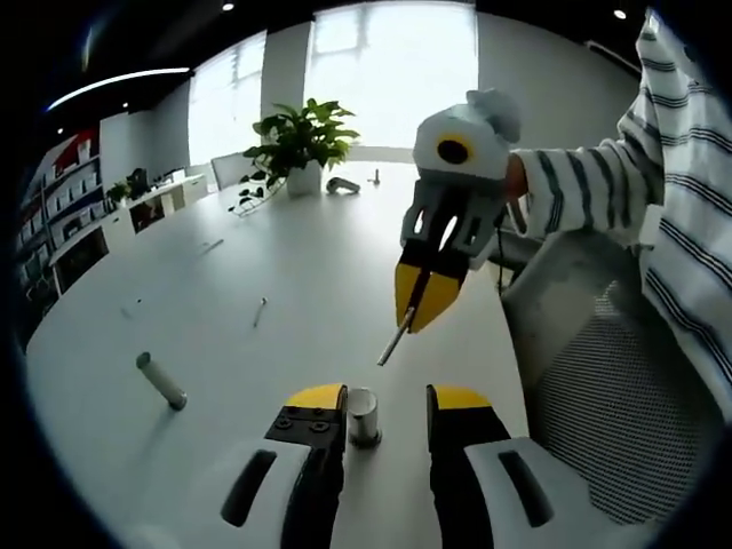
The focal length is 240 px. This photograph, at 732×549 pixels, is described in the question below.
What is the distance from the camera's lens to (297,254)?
416 millimetres

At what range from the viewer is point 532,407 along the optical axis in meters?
0.200

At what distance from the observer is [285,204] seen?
0.705 m

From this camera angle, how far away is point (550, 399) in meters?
0.185

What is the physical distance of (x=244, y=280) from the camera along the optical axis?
0.338 metres

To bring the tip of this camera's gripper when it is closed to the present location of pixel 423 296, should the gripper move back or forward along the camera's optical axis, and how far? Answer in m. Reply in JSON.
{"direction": "forward", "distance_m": 0.054}

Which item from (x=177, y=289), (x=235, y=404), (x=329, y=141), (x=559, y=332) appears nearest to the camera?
(x=235, y=404)

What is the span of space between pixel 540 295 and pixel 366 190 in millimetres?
741

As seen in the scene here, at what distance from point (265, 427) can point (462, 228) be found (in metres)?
0.230

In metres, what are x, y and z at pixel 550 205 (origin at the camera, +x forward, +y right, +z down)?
(0.212, 0.184, -0.083)

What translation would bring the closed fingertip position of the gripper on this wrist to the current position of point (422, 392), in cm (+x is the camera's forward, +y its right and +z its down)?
(8.8, 3.3, 4.4)

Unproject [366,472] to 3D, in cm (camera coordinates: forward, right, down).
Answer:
(13.9, -1.2, 14.3)

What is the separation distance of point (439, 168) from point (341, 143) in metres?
0.776

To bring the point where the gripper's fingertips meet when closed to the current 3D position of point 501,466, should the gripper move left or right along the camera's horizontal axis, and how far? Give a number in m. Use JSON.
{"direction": "right", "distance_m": 0.030}

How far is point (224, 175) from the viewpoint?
1245 millimetres

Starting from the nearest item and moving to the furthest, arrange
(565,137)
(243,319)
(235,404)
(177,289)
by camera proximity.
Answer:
(235,404) → (243,319) → (177,289) → (565,137)

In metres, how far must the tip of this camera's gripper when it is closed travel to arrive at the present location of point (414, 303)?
0.076

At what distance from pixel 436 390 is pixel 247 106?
3.622 meters

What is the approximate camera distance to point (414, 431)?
0.171 m

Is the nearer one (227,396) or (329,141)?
(227,396)

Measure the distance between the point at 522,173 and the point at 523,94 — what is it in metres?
2.415

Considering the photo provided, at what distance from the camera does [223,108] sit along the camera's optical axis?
2230 millimetres

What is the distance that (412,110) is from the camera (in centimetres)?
191.7

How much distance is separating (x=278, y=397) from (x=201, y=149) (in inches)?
168.45

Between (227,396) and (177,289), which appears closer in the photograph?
(227,396)

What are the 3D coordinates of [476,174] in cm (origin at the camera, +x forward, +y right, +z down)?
(16.1, 7.0, -8.0)
